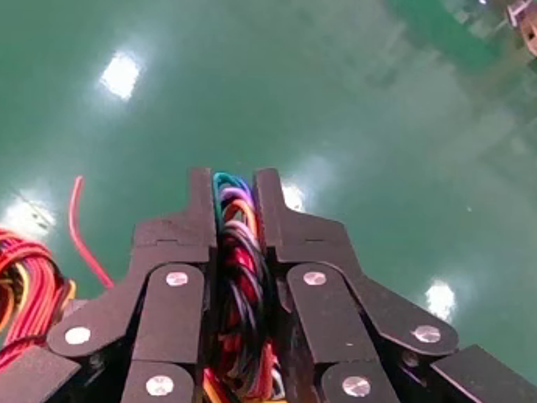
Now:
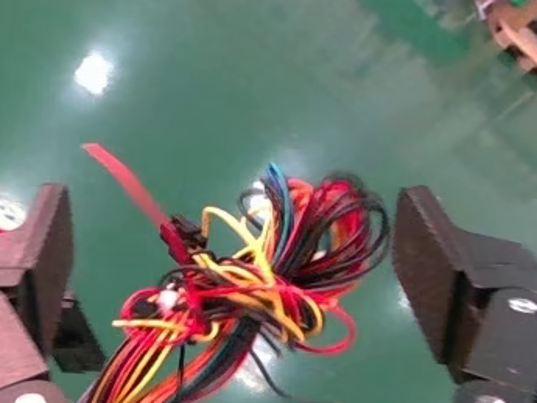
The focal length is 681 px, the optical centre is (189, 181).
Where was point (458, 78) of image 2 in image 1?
[489, 86]
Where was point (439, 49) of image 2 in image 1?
[469, 55]
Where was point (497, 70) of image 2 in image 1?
[528, 78]
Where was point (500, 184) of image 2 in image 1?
[531, 194]
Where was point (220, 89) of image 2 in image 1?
[250, 97]
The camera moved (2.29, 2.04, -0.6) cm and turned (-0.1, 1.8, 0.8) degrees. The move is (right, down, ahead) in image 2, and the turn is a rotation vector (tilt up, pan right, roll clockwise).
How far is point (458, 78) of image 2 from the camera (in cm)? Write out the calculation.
In image 1: (489, 86)
Lens distortion: small
Corrected for the turn = (489, 86) rotated by (0.1, -1.8, -0.8) degrees = (463, 82)
Shift in x = 463 - 458 = 5 px, too small to triangulate
Depth by eye ≈ 405.7 cm
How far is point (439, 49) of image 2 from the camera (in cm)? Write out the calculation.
In image 1: (469, 55)
Lens distortion: small
Corrected for the turn = (469, 55) rotated by (0.1, -1.8, -0.8) degrees = (443, 52)
Shift in x = 443 - 439 = 4 px, too small to triangulate
Depth by eye ≈ 416.5 cm
